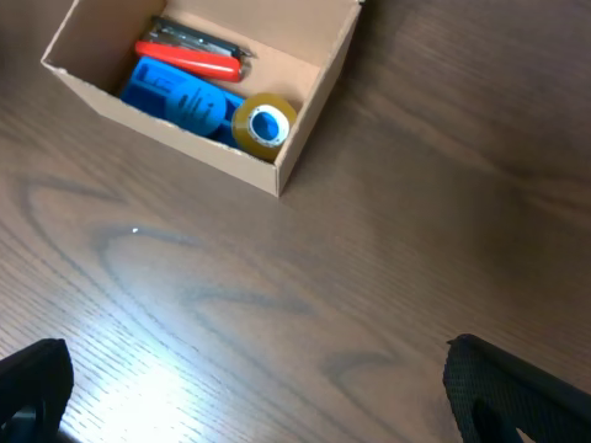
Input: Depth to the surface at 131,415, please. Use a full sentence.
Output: Looking through the camera, the surface at 131,415 is about 331 millimetres away.
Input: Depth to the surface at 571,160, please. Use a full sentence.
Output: Looking through the camera, the surface at 571,160 is about 379 millimetres away.
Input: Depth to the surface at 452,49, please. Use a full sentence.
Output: Looking through the camera, the surface at 452,49 is about 389 millimetres away.
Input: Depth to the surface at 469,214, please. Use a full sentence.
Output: Looking through the camera, the surface at 469,214 is about 368 millimetres away.
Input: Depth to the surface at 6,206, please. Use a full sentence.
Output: Looking through the camera, the surface at 6,206 is about 350 millimetres away.
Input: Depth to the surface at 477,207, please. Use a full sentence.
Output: Looking through the camera, the surface at 477,207 is about 369 millimetres away.
